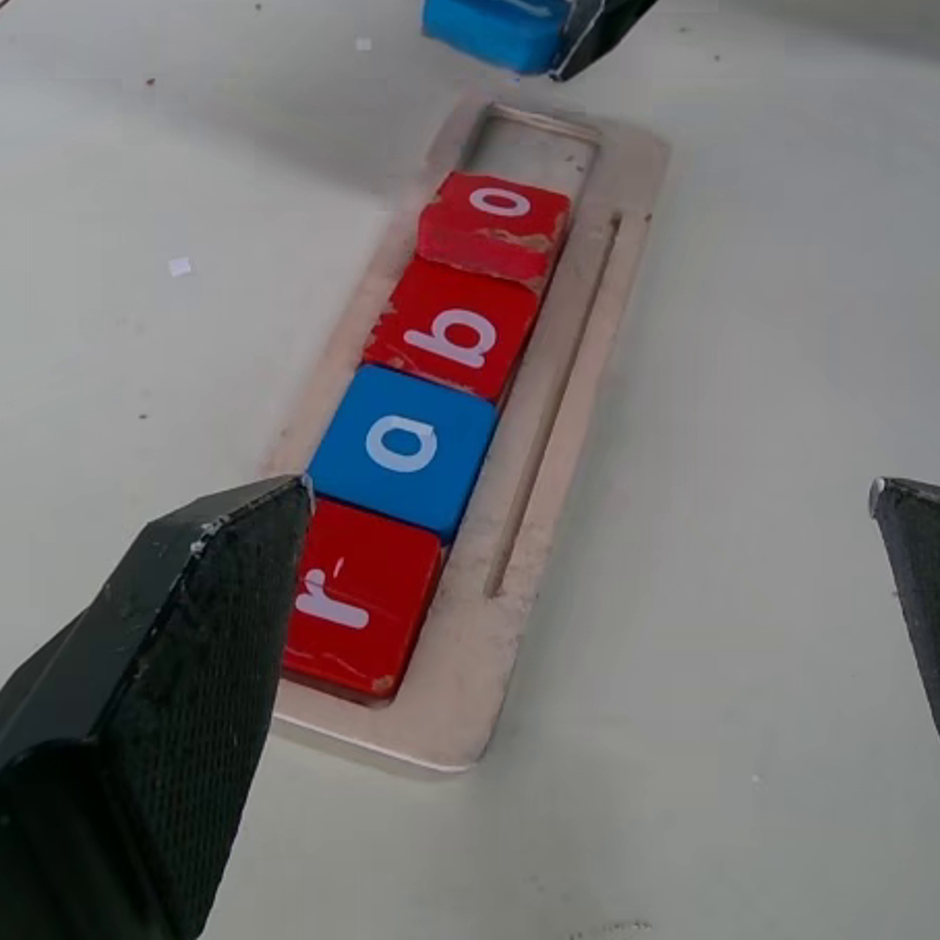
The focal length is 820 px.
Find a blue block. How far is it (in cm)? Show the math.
Location: (406, 442)
Endpoints: (331, 421), (477, 474)
Span in pixels = √((477 − 331)² + (474 − 421)²) = 155 px
Physical span ≈ 3.2 cm
Depth = focal length × physical span / span in pixels = 820 × 3.2 / 155 = 16.9 cm
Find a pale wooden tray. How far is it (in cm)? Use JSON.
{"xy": [609, 164], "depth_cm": 21.3}
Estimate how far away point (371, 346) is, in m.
0.179
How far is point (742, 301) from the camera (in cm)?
20.2
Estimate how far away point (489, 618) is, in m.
0.157
